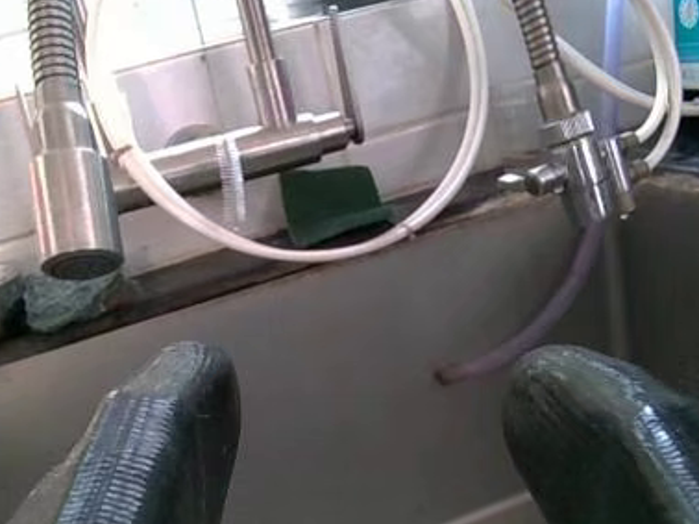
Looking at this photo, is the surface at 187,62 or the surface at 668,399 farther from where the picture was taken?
The surface at 187,62

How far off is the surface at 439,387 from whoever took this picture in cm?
49.4 centimeters

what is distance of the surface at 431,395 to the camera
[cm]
49.4 centimeters

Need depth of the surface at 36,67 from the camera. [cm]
23.2 centimeters

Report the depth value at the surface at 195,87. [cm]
47.8 centimeters

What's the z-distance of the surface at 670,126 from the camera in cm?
39.4 centimeters

